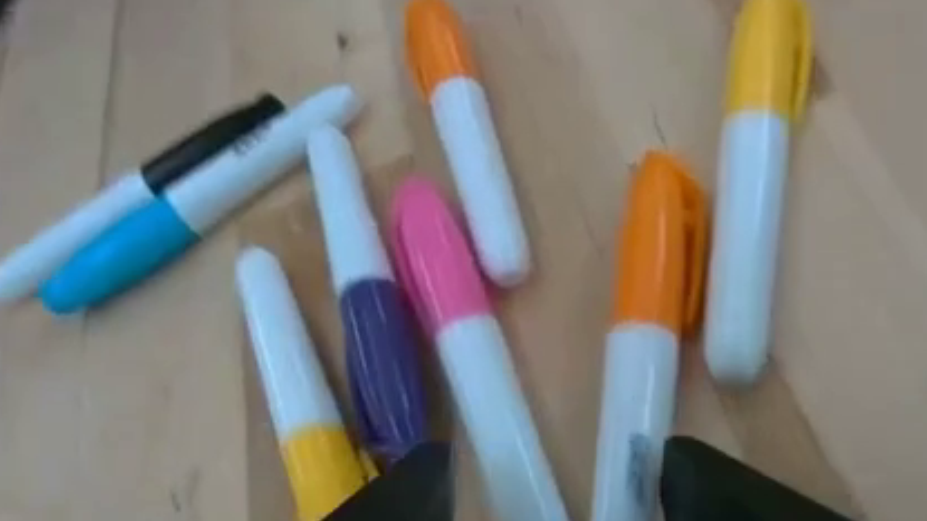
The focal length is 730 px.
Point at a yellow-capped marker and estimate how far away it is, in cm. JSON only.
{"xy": [769, 59], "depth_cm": 13.9}
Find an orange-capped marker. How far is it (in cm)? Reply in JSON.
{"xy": [664, 222], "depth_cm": 12.9}
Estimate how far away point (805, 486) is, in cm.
11.2
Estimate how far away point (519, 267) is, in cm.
13.9
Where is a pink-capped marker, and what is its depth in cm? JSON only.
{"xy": [441, 278], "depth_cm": 13.7}
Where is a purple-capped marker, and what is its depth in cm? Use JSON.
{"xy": [383, 334], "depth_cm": 13.6}
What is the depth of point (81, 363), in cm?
17.0
